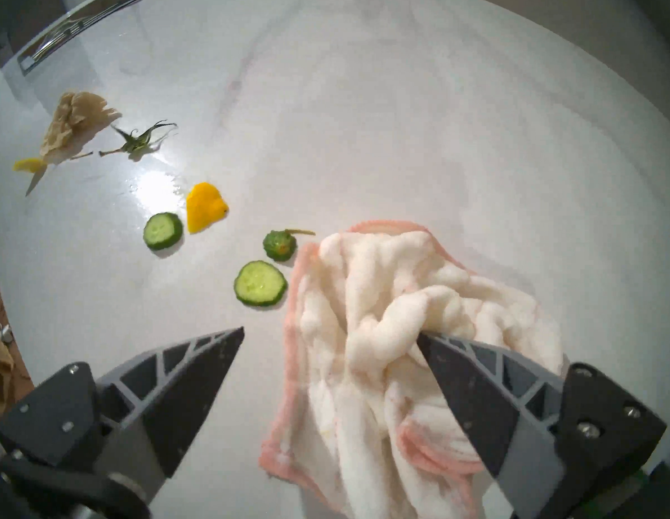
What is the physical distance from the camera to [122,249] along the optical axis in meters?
0.17

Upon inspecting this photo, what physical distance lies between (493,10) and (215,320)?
669 mm

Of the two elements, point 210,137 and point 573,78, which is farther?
point 573,78

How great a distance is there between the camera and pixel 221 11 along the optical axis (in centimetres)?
35.5

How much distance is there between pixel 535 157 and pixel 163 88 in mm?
376

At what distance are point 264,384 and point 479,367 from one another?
0.11 metres

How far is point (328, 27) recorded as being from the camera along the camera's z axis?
315 mm

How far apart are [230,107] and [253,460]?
0.27m

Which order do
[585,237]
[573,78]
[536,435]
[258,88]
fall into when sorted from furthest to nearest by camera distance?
[573,78] → [258,88] → [585,237] → [536,435]

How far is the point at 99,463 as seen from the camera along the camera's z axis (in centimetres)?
3.9

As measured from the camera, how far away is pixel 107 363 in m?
0.14

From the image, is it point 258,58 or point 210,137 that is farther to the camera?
point 258,58

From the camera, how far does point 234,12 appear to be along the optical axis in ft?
1.15

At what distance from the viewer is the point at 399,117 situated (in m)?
0.23

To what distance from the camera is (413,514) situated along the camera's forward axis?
10.0 centimetres

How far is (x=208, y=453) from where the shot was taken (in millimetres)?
122

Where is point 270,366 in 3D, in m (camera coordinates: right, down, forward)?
(-0.034, 0.057, 0.142)

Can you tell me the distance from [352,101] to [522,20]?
1.575ft

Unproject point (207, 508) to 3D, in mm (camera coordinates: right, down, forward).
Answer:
(-63, 123, 109)

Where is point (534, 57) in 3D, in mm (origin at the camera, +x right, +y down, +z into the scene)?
(287, -289, 314)

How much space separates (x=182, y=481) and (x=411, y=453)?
113 millimetres

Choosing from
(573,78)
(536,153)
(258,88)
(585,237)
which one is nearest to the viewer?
(585,237)

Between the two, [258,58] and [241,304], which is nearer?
[241,304]
